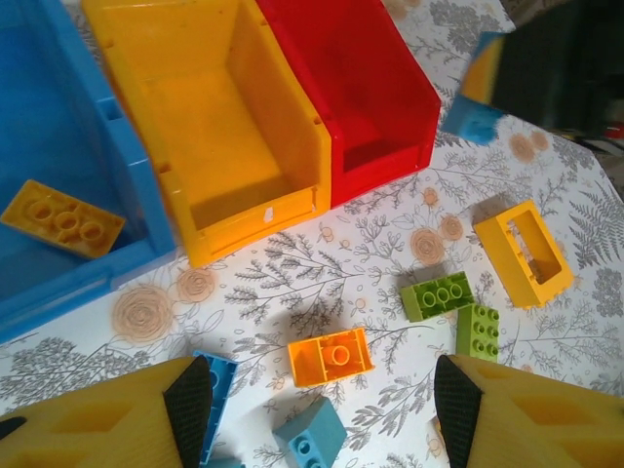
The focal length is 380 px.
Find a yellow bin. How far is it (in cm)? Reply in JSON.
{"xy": [235, 136], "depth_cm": 33.2}
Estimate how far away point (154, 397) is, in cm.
6.9
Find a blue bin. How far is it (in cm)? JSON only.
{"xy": [68, 136], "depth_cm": 28.0}
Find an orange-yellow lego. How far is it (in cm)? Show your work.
Position in the image: (322, 360)
Endpoints: (324, 336), (335, 379)
Size in pixels = √((335 − 324)² + (379 − 336)²) = 44 px
Real size ≈ 3.0 cm
Depth = focal length × real size / size in pixels = 380 × 3.0 / 44 = 25.9 cm
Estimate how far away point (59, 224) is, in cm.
24.7
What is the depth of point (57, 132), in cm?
27.8
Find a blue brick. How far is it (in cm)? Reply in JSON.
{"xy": [313, 438], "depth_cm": 24.8}
